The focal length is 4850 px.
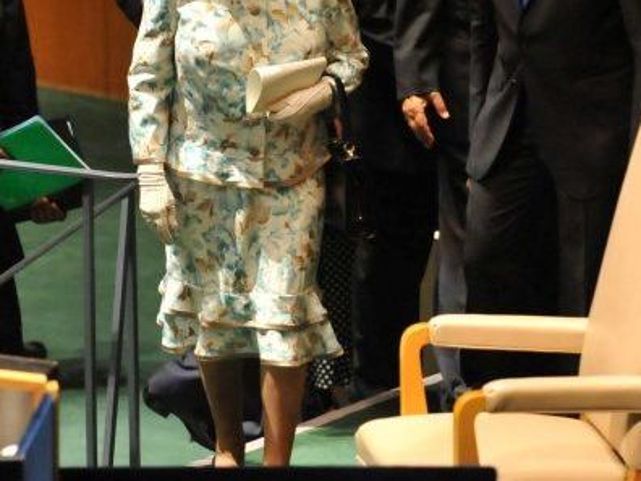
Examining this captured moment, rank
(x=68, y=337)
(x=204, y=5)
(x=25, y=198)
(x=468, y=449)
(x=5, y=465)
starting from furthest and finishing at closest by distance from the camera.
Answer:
1. (x=68, y=337)
2. (x=25, y=198)
3. (x=204, y=5)
4. (x=468, y=449)
5. (x=5, y=465)

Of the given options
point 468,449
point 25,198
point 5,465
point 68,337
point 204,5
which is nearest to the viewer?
point 5,465

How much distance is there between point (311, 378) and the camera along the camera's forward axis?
450 inches

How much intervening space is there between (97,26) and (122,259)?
9130 millimetres

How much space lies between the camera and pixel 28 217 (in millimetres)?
11407

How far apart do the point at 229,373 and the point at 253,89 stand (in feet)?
3.14

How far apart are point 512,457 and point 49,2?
1146 cm

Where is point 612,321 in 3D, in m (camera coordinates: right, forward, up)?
(0.50, 8.35, -0.14)

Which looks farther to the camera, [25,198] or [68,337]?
[68,337]

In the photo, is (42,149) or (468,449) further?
(42,149)

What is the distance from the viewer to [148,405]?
470 inches

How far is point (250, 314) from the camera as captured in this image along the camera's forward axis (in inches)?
383

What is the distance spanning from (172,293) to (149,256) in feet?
18.6

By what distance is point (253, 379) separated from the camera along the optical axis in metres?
11.8

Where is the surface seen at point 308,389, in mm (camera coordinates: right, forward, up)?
(-29, 11664, -358)

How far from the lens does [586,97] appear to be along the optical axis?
9.67m

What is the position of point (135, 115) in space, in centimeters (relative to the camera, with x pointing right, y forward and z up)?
(-37, 958, 25)

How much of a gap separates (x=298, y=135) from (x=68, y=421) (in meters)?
3.32

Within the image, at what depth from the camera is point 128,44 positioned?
742 inches

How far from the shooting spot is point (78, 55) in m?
19.2

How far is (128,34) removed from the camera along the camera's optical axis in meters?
18.7

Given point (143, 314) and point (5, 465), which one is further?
point (143, 314)

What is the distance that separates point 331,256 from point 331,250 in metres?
0.02
